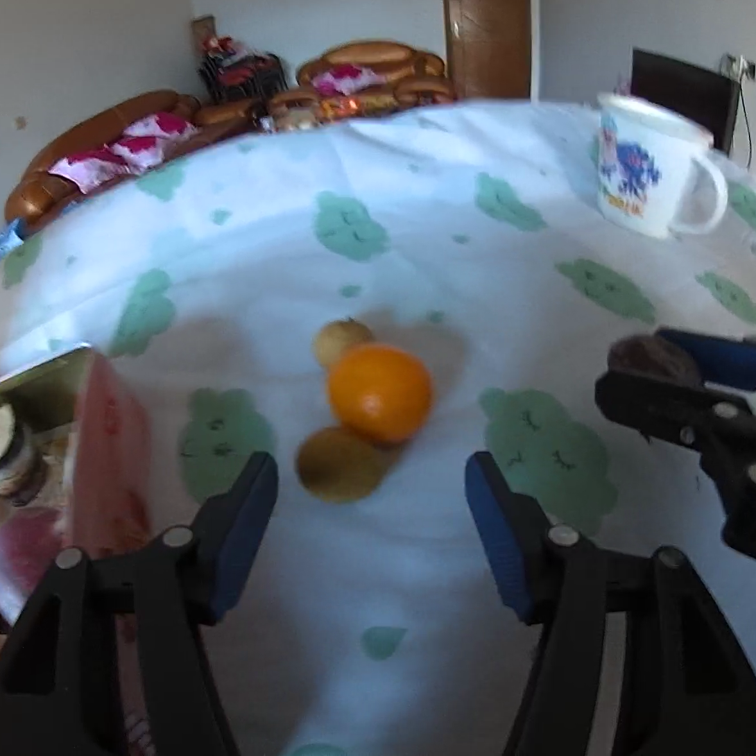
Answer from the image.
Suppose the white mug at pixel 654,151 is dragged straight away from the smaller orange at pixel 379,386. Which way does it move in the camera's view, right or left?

right

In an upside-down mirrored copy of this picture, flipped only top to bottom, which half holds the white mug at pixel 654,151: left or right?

right

